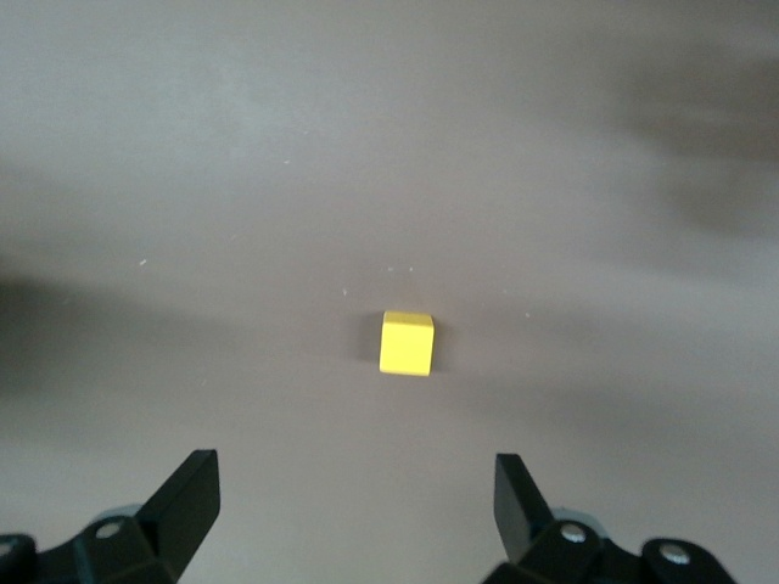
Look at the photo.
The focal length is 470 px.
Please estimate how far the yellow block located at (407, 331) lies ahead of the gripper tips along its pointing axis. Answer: 0.30 m.
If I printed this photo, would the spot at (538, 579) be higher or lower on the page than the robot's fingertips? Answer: Lower.
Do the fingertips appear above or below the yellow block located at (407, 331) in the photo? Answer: Below.
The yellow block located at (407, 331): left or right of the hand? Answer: Right.
